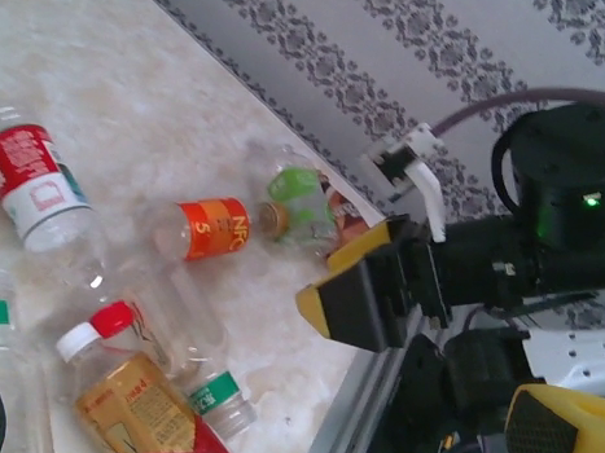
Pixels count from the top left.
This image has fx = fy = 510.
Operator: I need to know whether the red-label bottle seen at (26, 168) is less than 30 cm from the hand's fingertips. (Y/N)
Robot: N
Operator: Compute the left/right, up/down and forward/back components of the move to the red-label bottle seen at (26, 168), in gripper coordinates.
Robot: left: 18.6 cm / down: 7.2 cm / forward: 32.0 cm
